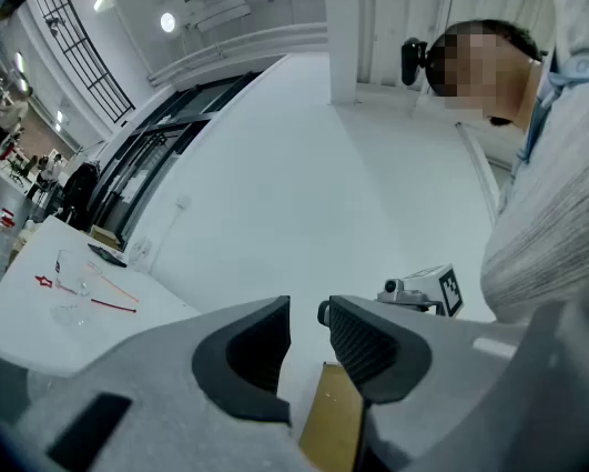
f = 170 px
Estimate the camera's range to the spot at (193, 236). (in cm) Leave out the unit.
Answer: 93
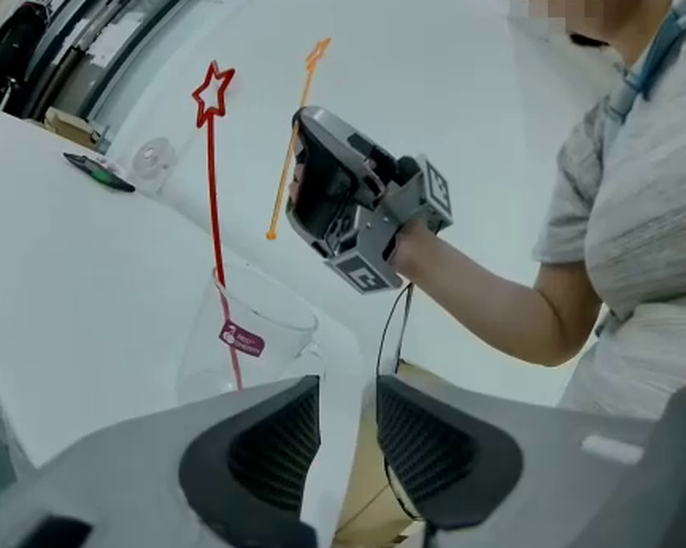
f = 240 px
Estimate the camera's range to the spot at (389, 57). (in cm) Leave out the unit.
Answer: 72
